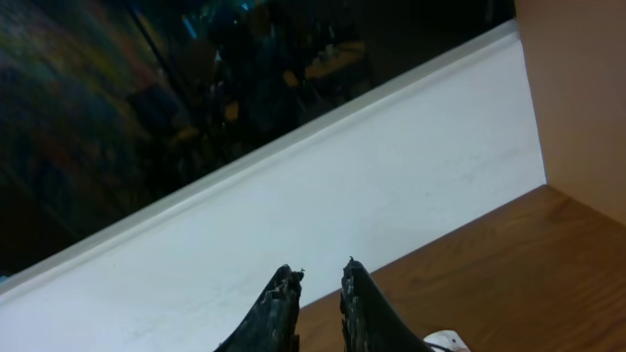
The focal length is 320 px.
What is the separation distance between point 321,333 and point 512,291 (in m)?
0.37

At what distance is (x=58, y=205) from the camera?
72.7 centimetres

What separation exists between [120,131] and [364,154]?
52.2 centimetres

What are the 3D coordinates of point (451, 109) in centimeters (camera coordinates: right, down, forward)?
(26.5, -12.8, 61.2)

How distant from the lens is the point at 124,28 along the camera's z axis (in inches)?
24.27

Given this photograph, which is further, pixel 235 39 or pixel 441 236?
pixel 441 236

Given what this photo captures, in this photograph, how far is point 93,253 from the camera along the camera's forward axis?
58.5 cm

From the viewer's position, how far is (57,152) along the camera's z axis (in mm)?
683

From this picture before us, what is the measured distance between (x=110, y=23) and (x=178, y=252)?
0.46 meters

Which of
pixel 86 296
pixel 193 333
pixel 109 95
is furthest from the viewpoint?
pixel 193 333

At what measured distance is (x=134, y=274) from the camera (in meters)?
0.62

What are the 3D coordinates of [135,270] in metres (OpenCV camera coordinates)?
(-0.341, 0.182, 0.613)

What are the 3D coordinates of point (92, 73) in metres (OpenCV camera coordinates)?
(-0.443, -0.206, 0.636)

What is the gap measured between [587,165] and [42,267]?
1.04 m

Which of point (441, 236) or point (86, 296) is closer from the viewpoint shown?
point (86, 296)

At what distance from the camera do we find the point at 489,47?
579 millimetres

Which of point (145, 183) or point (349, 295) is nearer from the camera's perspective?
point (349, 295)

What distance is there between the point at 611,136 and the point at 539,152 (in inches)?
6.95

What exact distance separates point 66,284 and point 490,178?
2.878 ft

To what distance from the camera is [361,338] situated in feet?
0.20

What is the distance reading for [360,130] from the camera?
1.944 ft

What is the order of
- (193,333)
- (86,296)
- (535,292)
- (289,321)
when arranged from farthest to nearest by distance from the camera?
(193,333) > (86,296) > (535,292) > (289,321)

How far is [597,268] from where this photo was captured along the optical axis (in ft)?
1.78
